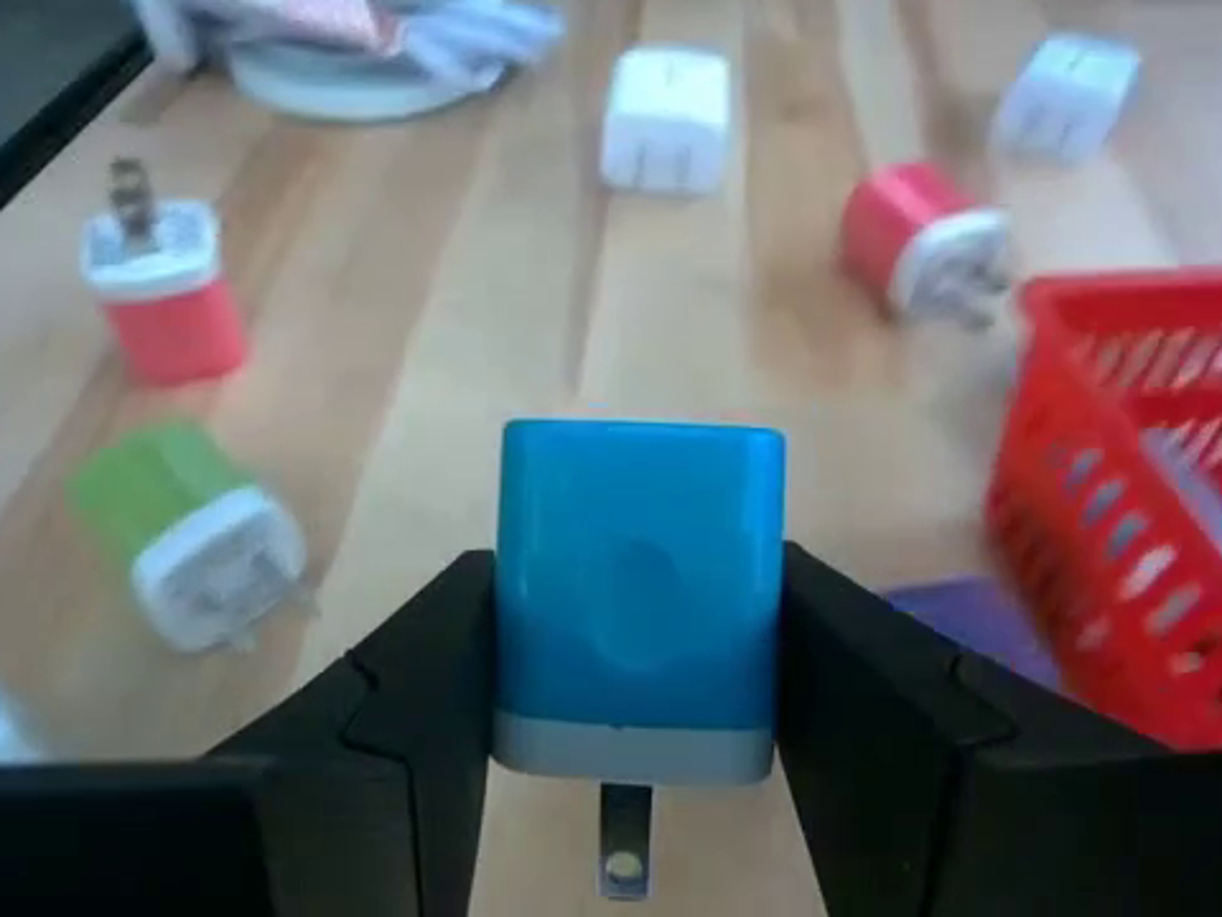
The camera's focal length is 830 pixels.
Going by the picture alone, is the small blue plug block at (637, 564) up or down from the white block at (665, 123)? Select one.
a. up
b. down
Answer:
b.
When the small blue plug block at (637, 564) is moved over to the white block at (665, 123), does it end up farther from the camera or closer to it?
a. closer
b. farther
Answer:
b.
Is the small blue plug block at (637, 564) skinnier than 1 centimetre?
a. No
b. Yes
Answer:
a.
